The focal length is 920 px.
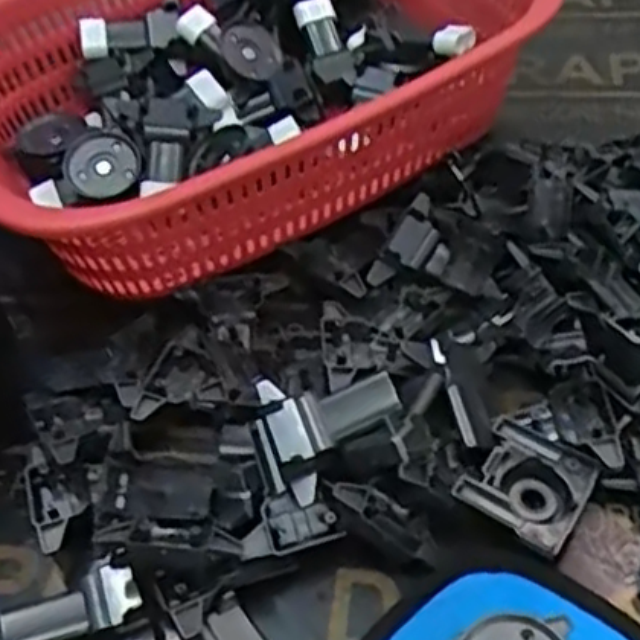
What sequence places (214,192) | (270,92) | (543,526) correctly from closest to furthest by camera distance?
(543,526) < (214,192) < (270,92)

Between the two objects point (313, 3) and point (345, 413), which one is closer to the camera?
point (345, 413)

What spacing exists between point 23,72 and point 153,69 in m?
0.089

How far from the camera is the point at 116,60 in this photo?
0.570 meters

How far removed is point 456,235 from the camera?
476 mm

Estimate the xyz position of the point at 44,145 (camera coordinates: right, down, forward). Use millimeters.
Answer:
(-164, -104, 555)

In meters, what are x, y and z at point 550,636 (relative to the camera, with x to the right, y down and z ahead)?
(0.085, 0.116, 0.334)

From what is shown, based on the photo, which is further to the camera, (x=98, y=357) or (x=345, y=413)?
(x=98, y=357)

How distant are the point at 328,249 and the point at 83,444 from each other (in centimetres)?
17.0

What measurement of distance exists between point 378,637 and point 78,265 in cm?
23.7

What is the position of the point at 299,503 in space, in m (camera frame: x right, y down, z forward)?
(-0.009, 0.078, 0.388)

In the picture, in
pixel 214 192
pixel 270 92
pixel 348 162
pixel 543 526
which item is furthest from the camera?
pixel 270 92

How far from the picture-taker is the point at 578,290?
44.2cm

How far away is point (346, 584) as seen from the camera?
38.5cm

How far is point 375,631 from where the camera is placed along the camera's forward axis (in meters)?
0.366

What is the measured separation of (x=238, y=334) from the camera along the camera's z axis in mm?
466

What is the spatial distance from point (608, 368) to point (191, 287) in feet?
0.706

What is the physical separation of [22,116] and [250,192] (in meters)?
0.221

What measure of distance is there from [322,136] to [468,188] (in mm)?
100

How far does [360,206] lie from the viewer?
0.516 metres

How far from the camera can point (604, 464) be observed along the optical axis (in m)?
0.391

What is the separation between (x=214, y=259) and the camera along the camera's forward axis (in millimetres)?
484

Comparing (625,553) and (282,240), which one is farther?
(282,240)
